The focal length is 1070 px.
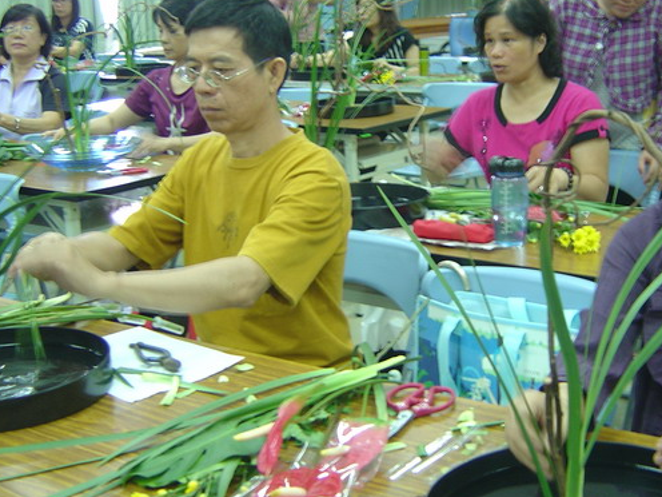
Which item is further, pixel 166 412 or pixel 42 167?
pixel 42 167

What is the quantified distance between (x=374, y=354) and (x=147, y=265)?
759 millimetres

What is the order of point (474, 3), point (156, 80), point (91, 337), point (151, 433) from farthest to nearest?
point (474, 3) → point (156, 80) → point (91, 337) → point (151, 433)

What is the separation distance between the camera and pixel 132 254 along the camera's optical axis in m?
2.23

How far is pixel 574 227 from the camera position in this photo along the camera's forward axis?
2585 millimetres

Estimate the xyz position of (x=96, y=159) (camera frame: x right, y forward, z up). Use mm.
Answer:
(-794, 3703, 303)

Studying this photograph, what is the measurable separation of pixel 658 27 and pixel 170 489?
2.92 m

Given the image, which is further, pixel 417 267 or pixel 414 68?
pixel 414 68

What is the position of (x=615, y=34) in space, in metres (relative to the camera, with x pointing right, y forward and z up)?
(1.02, 3.74, 0.76)

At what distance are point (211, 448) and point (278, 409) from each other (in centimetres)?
13

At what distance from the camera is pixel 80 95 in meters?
3.73

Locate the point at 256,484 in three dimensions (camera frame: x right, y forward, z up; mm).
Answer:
(-90, 1334, -288)

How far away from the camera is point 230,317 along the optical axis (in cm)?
211

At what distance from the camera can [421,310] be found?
183cm

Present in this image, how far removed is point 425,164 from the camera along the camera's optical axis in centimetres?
333

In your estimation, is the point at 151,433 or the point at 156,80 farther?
the point at 156,80

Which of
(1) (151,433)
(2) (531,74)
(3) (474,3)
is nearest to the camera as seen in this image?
(1) (151,433)

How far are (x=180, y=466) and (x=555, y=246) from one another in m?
1.42

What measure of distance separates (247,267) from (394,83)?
3.59m

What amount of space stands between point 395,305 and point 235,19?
673mm

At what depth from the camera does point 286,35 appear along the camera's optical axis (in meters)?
2.18

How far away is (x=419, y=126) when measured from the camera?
4.94 meters

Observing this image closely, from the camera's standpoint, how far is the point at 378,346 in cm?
267
